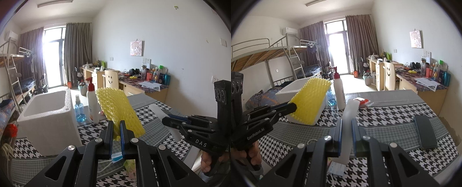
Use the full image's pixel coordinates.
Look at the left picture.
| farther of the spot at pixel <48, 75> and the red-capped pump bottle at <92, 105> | spot at pixel <48, 75> |
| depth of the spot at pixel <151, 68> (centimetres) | 126.1 |
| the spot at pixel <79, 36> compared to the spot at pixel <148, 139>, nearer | spot at pixel <148, 139> |
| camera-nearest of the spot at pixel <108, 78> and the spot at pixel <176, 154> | spot at pixel <176, 154> |
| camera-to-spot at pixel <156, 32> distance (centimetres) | 97.7 |
